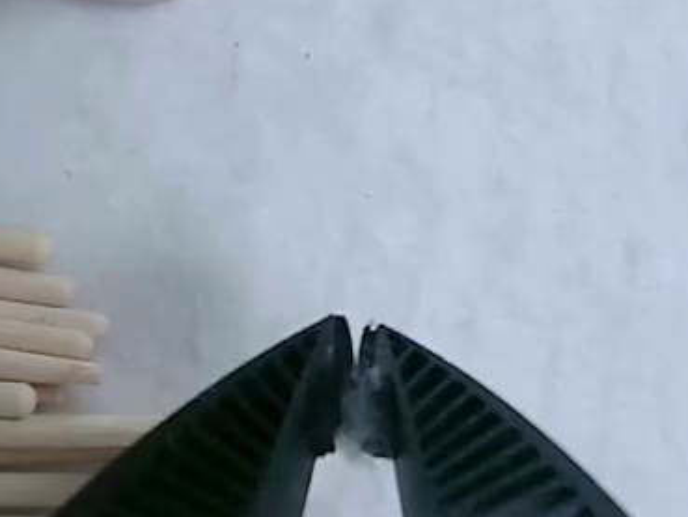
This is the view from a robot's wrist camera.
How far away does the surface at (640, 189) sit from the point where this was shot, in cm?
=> The camera sees the surface at (640, 189) at a depth of 21.2 centimeters.
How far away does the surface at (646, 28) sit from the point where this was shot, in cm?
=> The camera sees the surface at (646, 28) at a depth of 22.7 centimeters.
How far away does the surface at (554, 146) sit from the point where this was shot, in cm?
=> The camera sees the surface at (554, 146) at a depth of 20.8 centimeters.
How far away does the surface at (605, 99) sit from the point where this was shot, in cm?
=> The camera sees the surface at (605, 99) at a depth of 21.6 centimeters.
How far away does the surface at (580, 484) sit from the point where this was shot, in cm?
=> The camera sees the surface at (580, 484) at a depth of 9.2 centimeters.
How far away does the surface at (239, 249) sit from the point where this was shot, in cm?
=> The camera sees the surface at (239, 249) at a depth of 18.2 centimeters.
